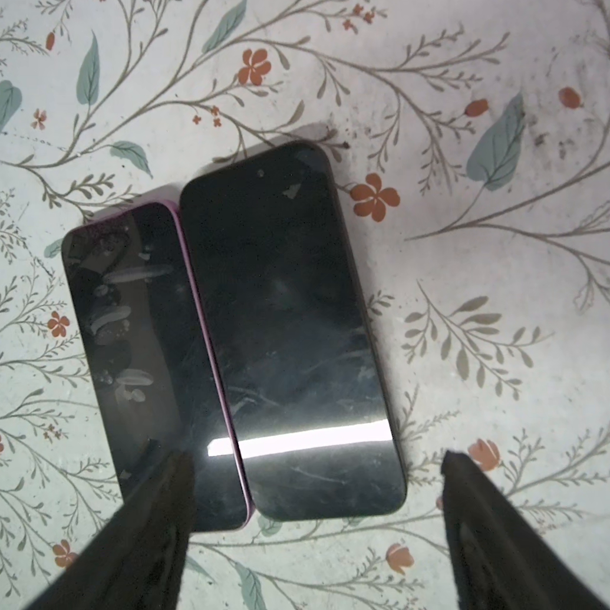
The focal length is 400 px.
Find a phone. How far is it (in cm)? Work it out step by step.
Location: (260, 211)
Opposite edges: (246, 159), (335, 517)
Apparent size = √((335 - 246)² + (517 - 159)²) = 369 px
Real size ≈ 14.4 cm
Depth = focal length · real size / apparent size = 400 · 14.4 / 369 = 15.6 cm
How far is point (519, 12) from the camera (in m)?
0.143
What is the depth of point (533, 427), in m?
0.149
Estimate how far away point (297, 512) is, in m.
0.170
